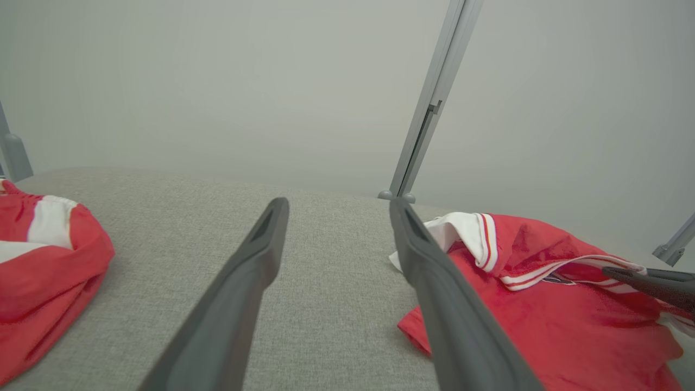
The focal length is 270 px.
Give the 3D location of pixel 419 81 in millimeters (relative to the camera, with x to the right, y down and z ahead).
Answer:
(167, -248, 623)

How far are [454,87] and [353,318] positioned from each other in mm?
600

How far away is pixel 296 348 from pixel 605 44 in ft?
2.90

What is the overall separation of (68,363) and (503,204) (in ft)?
3.01

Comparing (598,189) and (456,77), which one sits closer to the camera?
(456,77)

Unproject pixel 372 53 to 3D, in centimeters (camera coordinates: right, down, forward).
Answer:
(5.3, -29.8, 58.9)

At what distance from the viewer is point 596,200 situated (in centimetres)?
79.6

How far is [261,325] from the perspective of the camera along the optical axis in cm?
20.0

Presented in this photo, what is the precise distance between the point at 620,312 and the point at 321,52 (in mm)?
636

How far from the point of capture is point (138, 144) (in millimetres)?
653

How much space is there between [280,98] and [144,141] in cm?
36.6

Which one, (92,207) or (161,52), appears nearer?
(92,207)

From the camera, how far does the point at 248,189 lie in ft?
1.27

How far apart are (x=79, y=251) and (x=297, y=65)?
1.736ft

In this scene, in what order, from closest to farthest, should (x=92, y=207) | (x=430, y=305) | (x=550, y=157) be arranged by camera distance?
(x=430, y=305) < (x=92, y=207) < (x=550, y=157)

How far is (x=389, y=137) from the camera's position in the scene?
683 mm

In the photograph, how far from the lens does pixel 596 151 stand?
72.1cm

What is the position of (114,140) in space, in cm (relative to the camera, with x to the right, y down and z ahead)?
(-58.8, -11.7, 64.5)

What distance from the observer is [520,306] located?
0.26 metres

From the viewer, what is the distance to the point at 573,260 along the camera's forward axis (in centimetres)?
29.5

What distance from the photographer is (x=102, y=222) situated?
265mm

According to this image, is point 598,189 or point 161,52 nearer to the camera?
point 161,52

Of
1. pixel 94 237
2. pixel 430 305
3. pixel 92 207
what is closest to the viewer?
pixel 430 305
